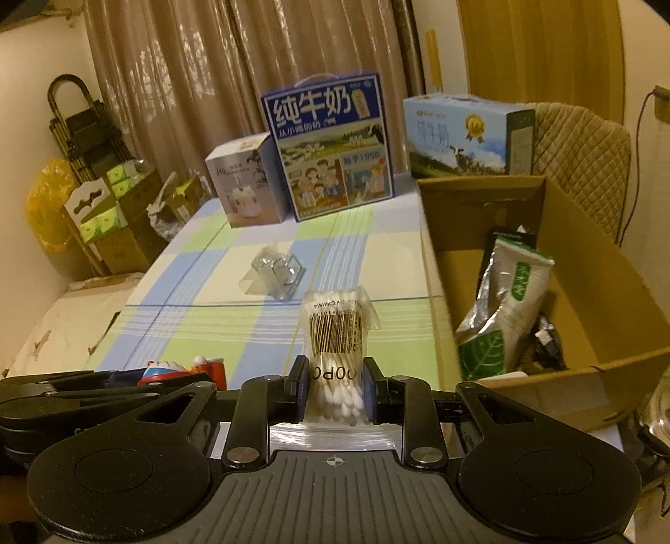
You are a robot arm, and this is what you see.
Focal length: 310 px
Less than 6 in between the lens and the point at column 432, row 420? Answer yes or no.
Yes.

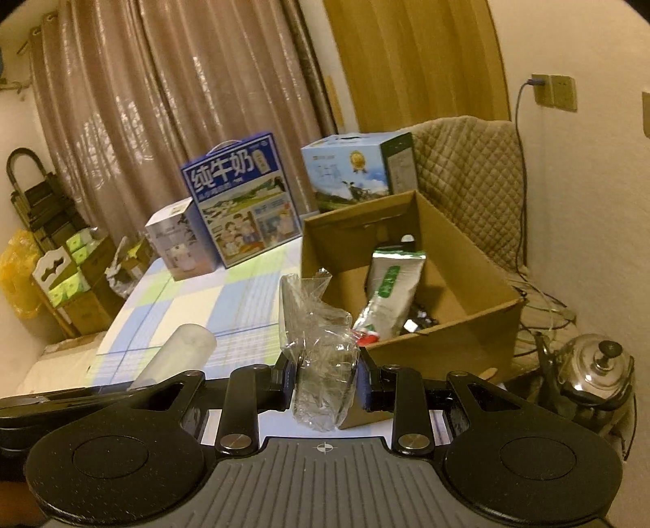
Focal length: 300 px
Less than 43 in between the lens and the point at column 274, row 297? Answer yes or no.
Yes.

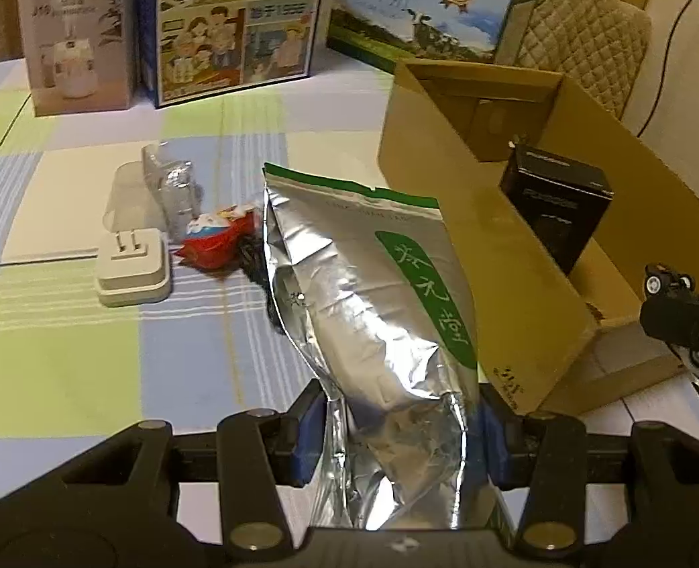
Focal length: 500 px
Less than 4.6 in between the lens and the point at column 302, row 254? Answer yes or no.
No.

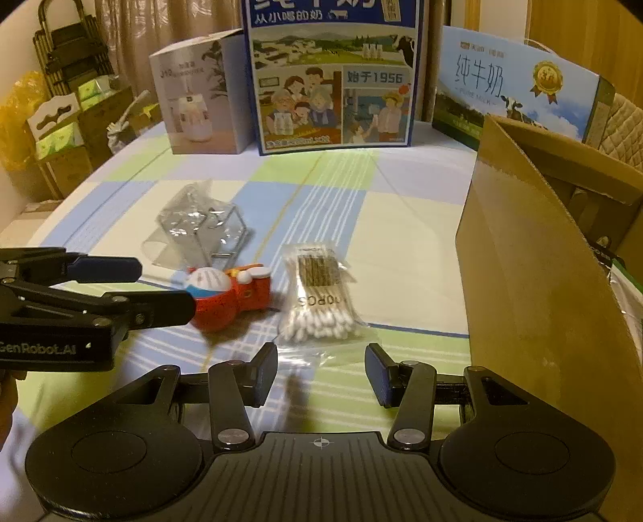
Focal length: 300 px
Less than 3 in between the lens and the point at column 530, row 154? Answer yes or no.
No.

